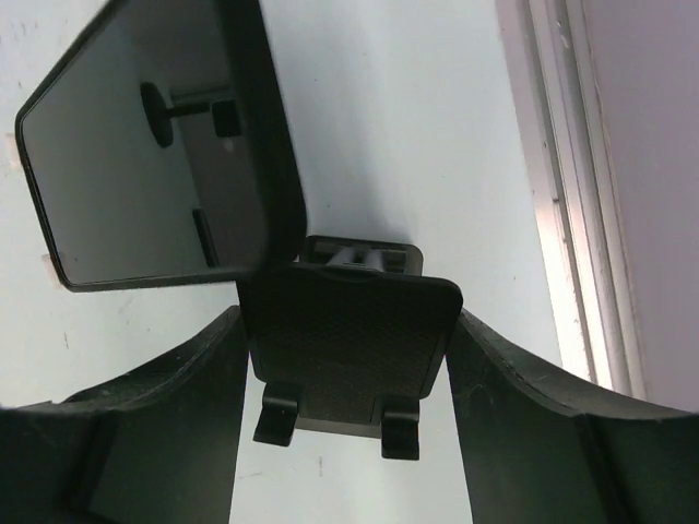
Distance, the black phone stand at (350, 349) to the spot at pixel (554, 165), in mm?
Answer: About 211 millimeters, straight-line.
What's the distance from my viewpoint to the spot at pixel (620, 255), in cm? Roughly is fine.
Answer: It's 31 centimeters away.
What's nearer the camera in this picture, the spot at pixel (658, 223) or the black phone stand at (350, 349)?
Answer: The black phone stand at (350, 349) is closer to the camera.
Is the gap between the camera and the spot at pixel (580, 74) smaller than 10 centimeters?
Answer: no
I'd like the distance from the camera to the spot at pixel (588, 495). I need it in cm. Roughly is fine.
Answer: Looks like 6 centimeters.
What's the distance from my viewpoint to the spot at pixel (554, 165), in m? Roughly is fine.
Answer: Maybe 0.28 meters.
